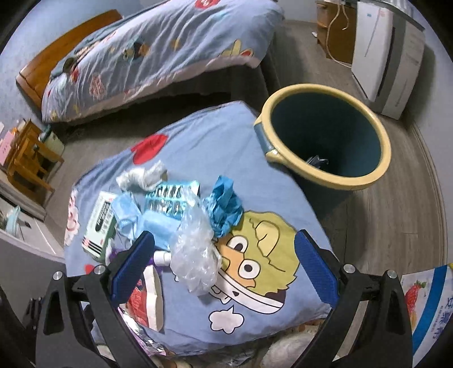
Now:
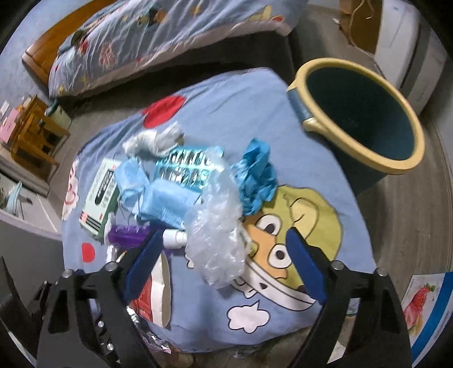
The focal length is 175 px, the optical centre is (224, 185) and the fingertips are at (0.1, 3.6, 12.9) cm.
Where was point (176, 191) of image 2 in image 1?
[162, 220]
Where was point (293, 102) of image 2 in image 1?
[259, 135]
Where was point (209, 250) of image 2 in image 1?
[186, 265]
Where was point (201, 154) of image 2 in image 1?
[181, 189]
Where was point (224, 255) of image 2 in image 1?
[198, 268]
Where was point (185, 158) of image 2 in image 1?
[169, 192]
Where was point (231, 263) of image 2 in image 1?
[204, 274]
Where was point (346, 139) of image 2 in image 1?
[303, 166]
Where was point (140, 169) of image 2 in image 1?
[132, 202]
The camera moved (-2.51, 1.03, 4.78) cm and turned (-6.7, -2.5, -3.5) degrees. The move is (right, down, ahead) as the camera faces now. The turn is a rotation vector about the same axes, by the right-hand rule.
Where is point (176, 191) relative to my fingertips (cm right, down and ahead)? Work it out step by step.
Same point in image 1: (162, 220)
Lens distortion: small
Corrected for the turn = (162, 220) rotated by (6.7, 2.5, 3.5) degrees = (170, 195)
Parallax in x = 170 - 176 = -6 px, too small to triangulate
Estimated depth: about 20.1 cm
Right of the camera = (x - centre x) * depth / focal length = (176 - 224) * 20.1 / 175 = -5.5 cm
Down from the camera = (y - centre y) * depth / focal length = (191 - 185) * 20.1 / 175 = 0.7 cm
From the fingertips = (right, down, depth) - fingertips = (-5.5, 0.7, 20.1) - (0.1, 3.6, 12.9) = (-5.6, -2.9, 7.2) cm
Between the fingers? no
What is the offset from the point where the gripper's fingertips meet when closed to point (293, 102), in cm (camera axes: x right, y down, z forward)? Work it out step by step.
Same point in image 1: (259, 135)
Lens distortion: too large to triangulate
Estimated depth: about 22.2 cm
Right of the camera: about 10.2 cm
Down from the camera: about -12.3 cm
From the fingertips = (right, down, depth) - fingertips = (10.2, -12.3, 22.2) - (0.1, 3.6, 12.9) = (10.1, -15.9, 9.3) cm
Between the fingers? no
